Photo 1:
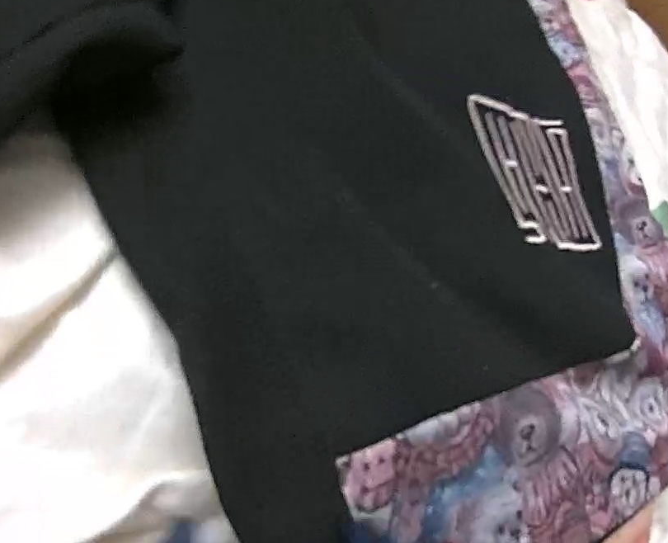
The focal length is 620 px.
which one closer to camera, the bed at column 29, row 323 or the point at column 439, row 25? the bed at column 29, row 323
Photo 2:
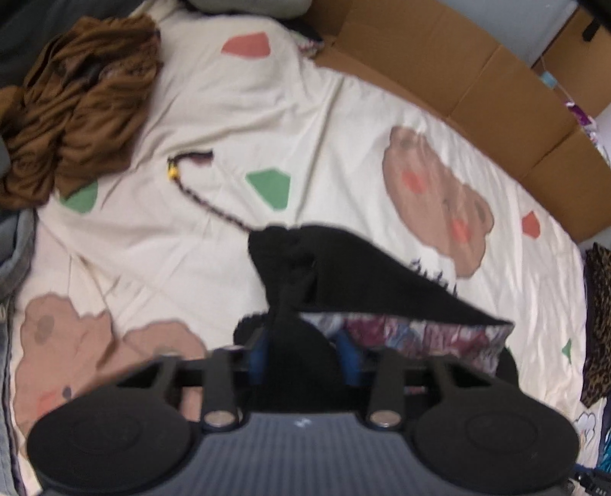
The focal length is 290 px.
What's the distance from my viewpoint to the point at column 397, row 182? approximately 0.315 m
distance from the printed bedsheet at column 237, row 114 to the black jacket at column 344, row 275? approximately 0.238 m
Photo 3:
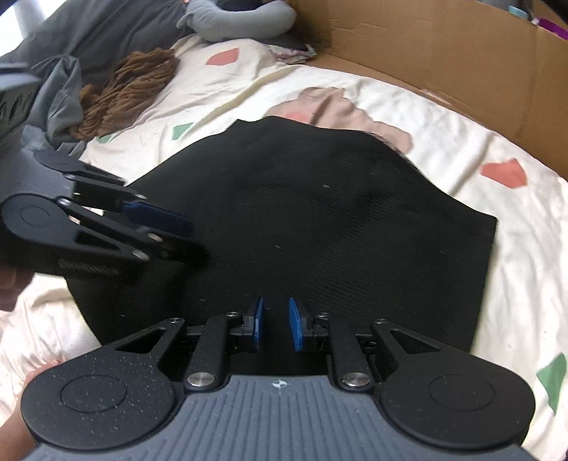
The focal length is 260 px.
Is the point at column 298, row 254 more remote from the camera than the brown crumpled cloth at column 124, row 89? nope
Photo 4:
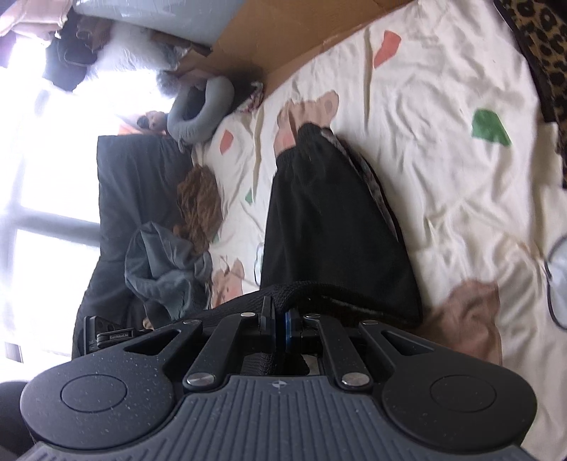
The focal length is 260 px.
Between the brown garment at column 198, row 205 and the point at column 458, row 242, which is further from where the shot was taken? the brown garment at column 198, row 205
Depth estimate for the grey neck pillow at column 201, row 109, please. approximately 0.824 m
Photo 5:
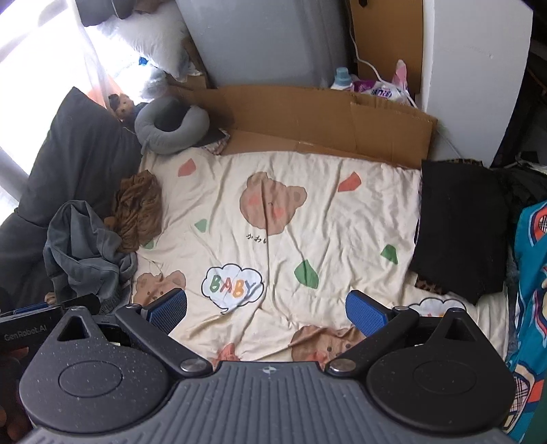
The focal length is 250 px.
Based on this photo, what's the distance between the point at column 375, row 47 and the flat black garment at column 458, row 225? approximately 0.659 m
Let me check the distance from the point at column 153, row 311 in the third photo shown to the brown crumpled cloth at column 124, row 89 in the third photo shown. approximately 0.497 m
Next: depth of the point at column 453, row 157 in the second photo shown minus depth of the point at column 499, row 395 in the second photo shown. approximately 0.321 m
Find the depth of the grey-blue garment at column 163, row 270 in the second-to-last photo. approximately 0.815 m
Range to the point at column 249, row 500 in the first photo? approximately 0.141 m
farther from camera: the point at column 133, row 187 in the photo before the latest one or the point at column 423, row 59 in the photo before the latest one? the point at column 133, row 187 in the photo before the latest one
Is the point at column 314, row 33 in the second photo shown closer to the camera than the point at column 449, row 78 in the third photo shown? nope
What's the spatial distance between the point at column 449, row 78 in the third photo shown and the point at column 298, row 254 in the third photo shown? approximately 0.446 m
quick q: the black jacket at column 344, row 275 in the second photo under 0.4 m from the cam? yep
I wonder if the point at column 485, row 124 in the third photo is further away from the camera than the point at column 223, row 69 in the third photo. nope
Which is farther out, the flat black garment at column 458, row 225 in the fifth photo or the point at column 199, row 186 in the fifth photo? the point at column 199, row 186 in the fifth photo
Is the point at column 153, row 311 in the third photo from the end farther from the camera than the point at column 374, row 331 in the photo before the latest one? yep
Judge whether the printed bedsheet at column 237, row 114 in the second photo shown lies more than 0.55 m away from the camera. nope
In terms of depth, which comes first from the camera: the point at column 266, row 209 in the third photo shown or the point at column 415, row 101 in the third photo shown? the point at column 266, row 209 in the third photo shown
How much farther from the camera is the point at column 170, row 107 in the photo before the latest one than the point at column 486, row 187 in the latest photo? 0.446 m
